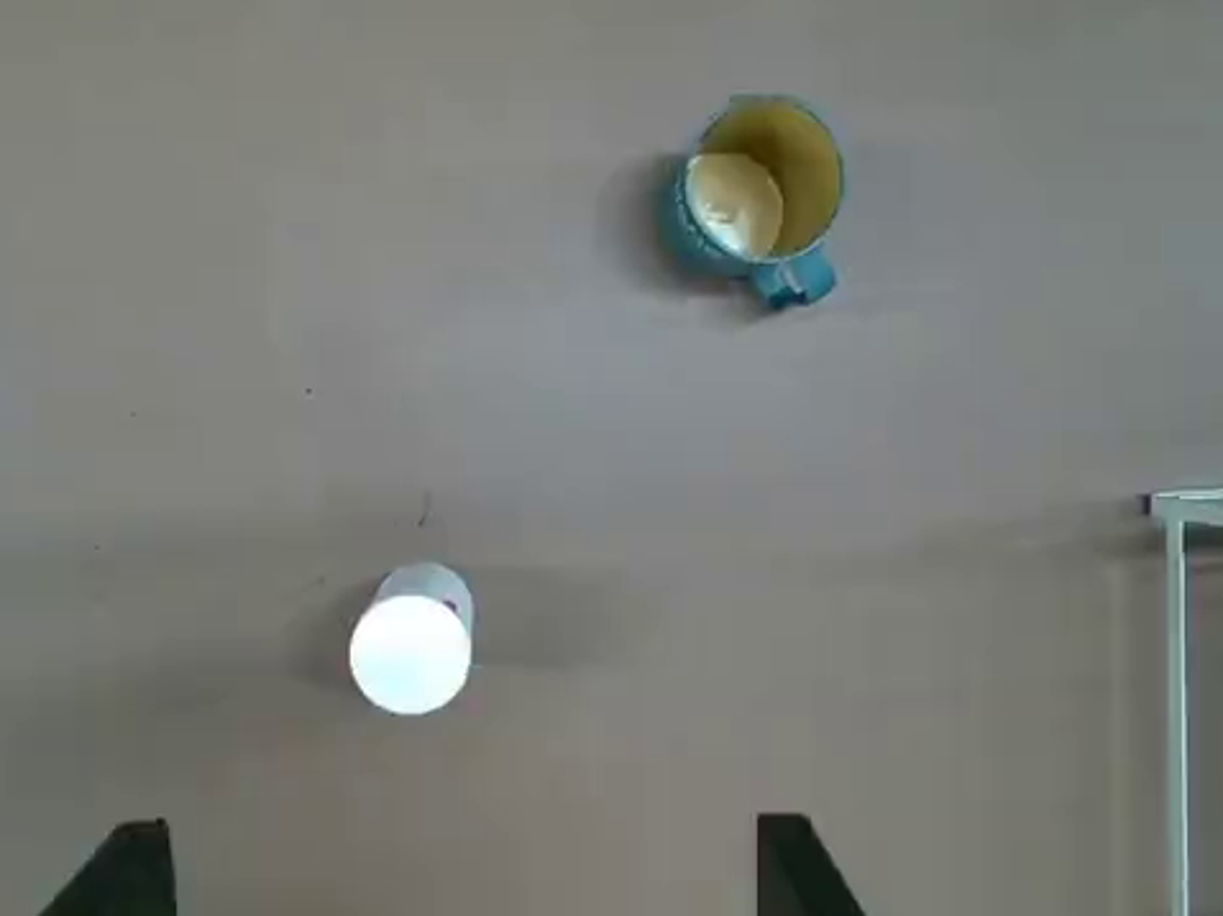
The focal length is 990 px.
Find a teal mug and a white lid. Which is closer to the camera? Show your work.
Teal mug: pixel (753, 193), depth ≈ 56.3 cm
White lid: pixel (413, 646), depth ≈ 47.2 cm
Compare the depths: 47.2 < 56.3
Closer to the camera: white lid
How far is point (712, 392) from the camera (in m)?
0.578
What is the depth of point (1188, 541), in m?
0.590
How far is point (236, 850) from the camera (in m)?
0.585
